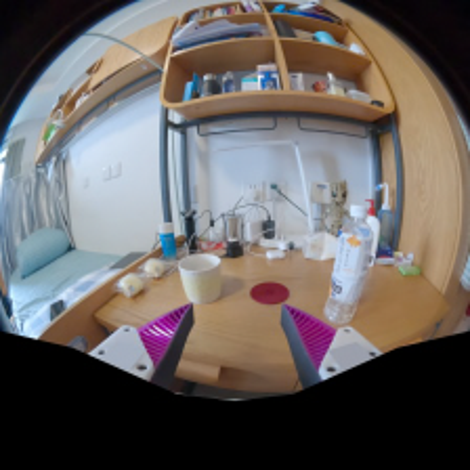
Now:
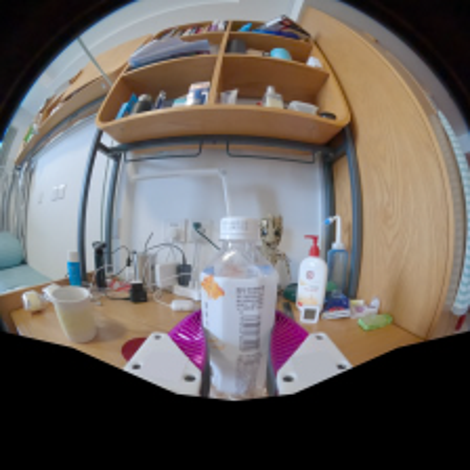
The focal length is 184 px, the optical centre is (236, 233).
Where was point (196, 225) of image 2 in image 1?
[272, 186]
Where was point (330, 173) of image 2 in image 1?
[377, 144]
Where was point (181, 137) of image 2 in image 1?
[255, 112]
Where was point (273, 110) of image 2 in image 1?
[338, 97]
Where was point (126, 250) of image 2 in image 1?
[210, 213]
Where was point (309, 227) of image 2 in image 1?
[362, 189]
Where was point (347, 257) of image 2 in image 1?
[392, 217]
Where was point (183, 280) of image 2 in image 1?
[269, 233]
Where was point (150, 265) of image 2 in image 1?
[240, 224]
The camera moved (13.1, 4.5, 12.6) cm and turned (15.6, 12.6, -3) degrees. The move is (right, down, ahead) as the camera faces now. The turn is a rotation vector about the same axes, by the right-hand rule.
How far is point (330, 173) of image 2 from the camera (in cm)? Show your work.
In image 1: (377, 144)
Lens distortion: too large to triangulate
Depth ~ 59.7 cm
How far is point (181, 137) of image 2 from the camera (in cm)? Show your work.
In image 1: (255, 112)
Lens distortion: too large to triangulate
Depth ~ 51.3 cm
